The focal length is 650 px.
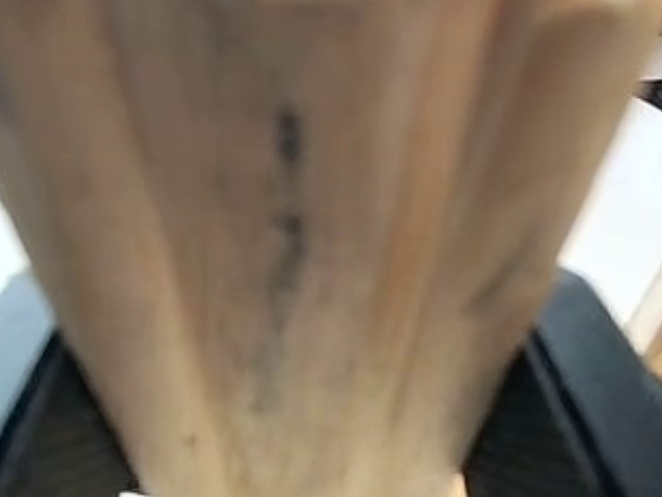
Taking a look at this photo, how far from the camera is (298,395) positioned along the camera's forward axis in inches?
2.49

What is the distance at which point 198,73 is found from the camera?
0.151ft

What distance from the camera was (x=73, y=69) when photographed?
0.147ft

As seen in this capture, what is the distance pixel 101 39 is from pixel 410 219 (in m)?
0.028

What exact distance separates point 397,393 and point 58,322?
0.034 metres

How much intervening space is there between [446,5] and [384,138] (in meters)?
0.010

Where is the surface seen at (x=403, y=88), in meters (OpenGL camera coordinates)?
(0.005, 0.012, -0.048)

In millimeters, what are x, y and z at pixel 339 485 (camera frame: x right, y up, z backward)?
(1, -27, -75)

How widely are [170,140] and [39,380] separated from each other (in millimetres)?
26

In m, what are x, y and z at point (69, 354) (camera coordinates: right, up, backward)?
(-0.025, -0.010, -0.061)

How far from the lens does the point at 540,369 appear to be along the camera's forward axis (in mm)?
63

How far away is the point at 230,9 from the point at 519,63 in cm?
2.2

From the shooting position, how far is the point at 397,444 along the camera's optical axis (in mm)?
72

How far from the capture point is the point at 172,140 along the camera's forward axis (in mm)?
49

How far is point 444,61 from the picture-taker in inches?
1.88

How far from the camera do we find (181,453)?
2.78 inches

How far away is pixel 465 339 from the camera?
63mm
